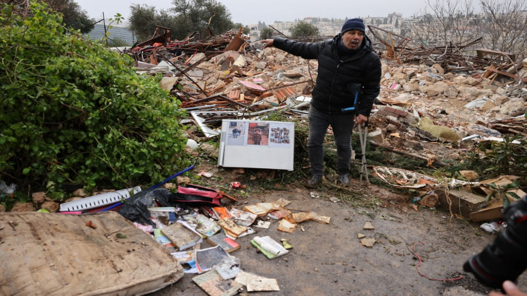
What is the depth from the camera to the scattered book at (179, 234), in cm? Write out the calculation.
Edges: (160, 229), (202, 240)
True size across the view ≈ 37.9 cm
Size in pixels = sqrt((202 - 160)^2 + (240 - 229)^2) = 43 px
Focal length ≈ 360 px
Depth = focal length * true size / size in pixels = 360 * 37.9 / 43 = 317.3 cm
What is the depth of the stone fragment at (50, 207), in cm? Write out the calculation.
Edges: (40, 204), (59, 208)
True size across the view ≈ 17.3 cm
Size in pixels = sqrt((59 - 40)^2 + (208 - 204)^2) = 19 px
Depth = focal length * true size / size in pixels = 360 * 17.3 / 19 = 327.8 cm
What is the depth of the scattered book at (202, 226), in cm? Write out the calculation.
Edges: (185, 214), (213, 234)
True size across the view ≈ 32.9 cm
Size in pixels = sqrt((213 - 185)^2 + (234 - 214)^2) = 34 px
Depth = focal length * true size / size in pixels = 360 * 32.9 / 34 = 348.4 cm
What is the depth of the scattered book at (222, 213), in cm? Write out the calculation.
Edges: (212, 208), (231, 218)
True size across the view ≈ 21.4 cm
Size in pixels = sqrt((231 - 212)^2 + (218 - 208)^2) = 21 px
Depth = focal length * true size / size in pixels = 360 * 21.4 / 21 = 366.9 cm
